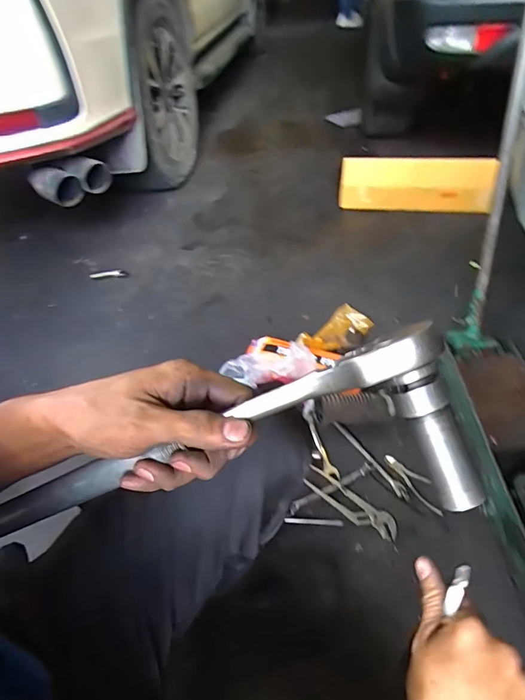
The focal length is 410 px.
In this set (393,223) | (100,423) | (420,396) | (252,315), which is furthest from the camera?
(393,223)

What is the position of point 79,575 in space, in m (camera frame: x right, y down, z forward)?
(-0.212, 0.261, 0.473)

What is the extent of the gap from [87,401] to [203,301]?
1.156 metres

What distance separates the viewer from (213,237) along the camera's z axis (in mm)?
1649

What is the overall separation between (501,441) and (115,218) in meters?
1.655

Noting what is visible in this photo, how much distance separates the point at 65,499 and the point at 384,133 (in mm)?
2460

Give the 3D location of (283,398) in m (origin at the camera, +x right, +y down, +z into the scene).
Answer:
(0.013, 0.030, 0.253)

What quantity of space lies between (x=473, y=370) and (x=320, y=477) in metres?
0.428

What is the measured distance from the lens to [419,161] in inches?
62.01

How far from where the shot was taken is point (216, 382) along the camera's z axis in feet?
0.902

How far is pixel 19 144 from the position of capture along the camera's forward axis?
1.127m

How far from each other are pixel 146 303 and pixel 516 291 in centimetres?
117.0

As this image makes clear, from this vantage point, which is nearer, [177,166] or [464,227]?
[464,227]

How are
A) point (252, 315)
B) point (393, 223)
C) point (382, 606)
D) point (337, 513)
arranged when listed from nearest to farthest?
point (382, 606), point (337, 513), point (252, 315), point (393, 223)

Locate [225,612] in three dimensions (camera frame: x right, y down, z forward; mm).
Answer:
(-59, 414, 645)

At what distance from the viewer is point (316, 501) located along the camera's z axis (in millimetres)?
872

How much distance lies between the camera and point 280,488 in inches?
16.17

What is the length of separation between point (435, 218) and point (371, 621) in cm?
147.3

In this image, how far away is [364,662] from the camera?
0.635 meters

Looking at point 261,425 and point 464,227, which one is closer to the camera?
point 261,425

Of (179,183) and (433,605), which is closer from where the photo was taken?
(433,605)

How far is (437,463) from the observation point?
8.77 inches

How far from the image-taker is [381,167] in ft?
5.299
